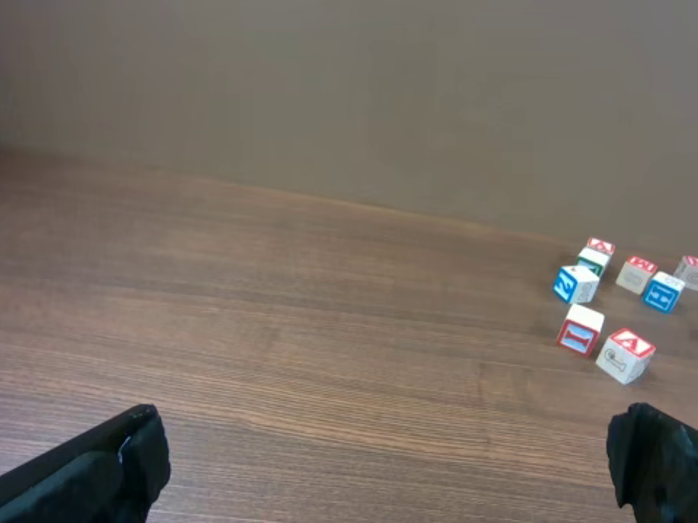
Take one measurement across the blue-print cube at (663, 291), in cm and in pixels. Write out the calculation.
Real size: about 3.9 cm
Opposite edges: (655, 308), (671, 276)
Size in pixels = sqrt((671 - 655)^2 + (308 - 276)^2) = 36 px
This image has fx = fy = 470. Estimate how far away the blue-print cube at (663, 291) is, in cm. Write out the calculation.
Distance = focal length * real size / size in pixels = 470 * 3.9 / 36 = 50.9 cm
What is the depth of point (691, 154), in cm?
57.8
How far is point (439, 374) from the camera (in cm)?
36.8
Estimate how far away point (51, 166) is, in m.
0.577
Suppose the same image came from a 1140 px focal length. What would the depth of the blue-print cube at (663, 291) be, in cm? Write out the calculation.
Distance = focal length * real size / size in pixels = 1140 * 3.9 / 36 = 123.5 cm
